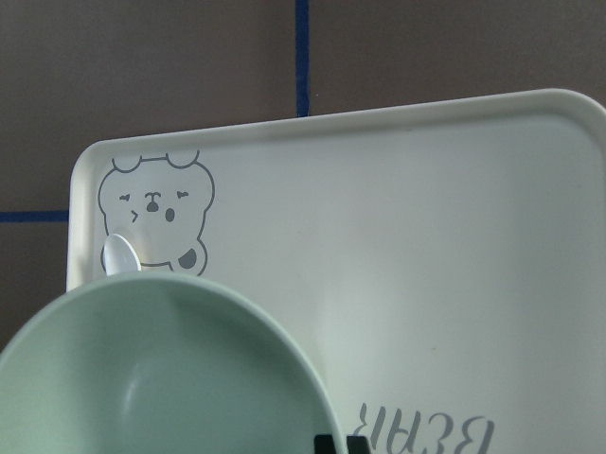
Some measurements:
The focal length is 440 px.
Operator: what is distance of the point at (183, 160) to the camera
Robot: ~0.333 m
Operator: The point at (201, 385) further away than the point at (374, 275)? (Y/N)
Robot: N
Operator: What's the distance between the point at (337, 347) and the point at (201, 385)?
Robot: ~0.112 m
Operator: hey which is further back, the point at (225, 325) or the point at (492, 406)
Robot: The point at (492, 406)
Operator: Estimate the camera's range to the point at (337, 347).
Robot: ~0.279 m
Operator: Is the point at (519, 263) nearer than 0.2 m to the camera or not? (Y/N)
Robot: N
Operator: what's the real distance the point at (374, 275) to the point at (492, 406)
Robot: ~0.097 m
